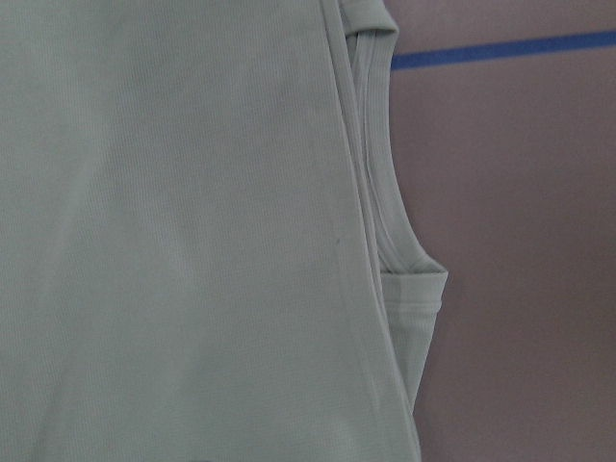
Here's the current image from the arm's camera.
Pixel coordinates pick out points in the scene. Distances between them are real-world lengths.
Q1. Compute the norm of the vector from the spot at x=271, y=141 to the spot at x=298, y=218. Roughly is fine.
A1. 5 centimeters.

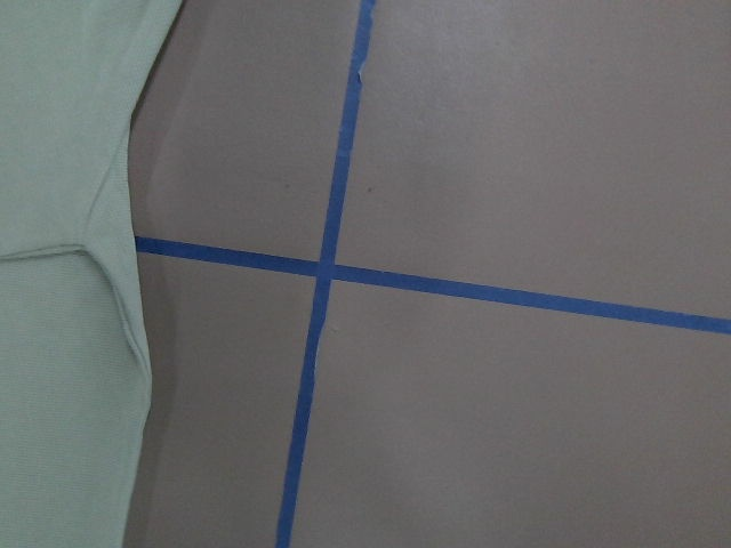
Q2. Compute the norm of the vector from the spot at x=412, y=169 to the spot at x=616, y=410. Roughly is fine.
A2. 21 centimeters.

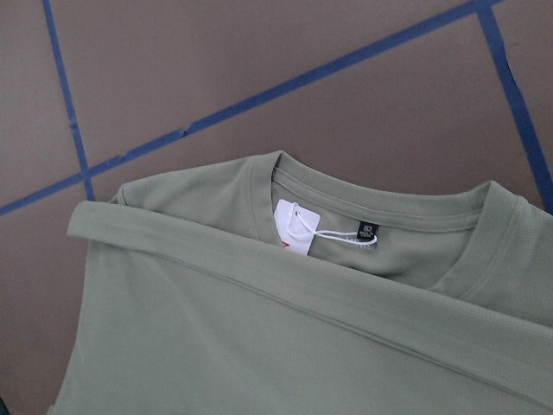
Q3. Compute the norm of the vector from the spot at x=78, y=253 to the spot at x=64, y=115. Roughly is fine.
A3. 15 centimeters.

